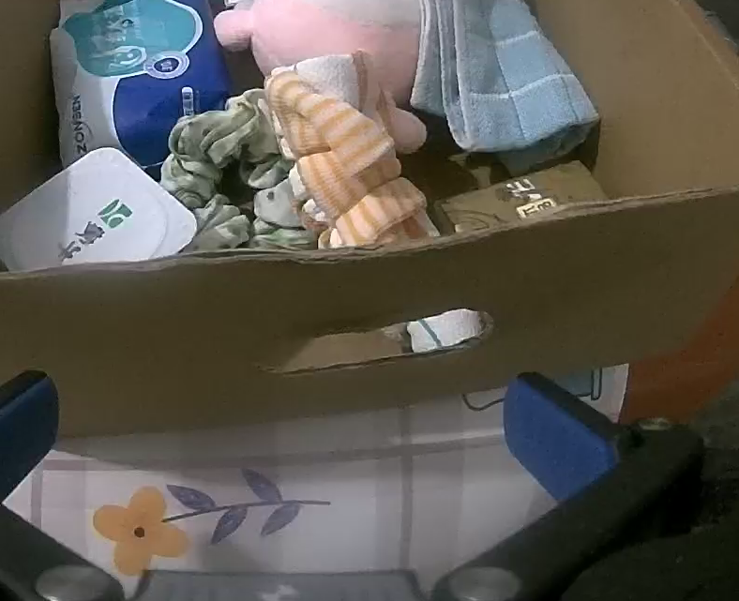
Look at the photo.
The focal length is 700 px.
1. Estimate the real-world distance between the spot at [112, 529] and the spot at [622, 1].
30.4cm
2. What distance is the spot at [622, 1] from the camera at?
27.5cm
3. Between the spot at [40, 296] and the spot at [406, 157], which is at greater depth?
the spot at [406, 157]
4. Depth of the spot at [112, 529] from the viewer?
24.7cm
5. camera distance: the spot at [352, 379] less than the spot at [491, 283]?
no
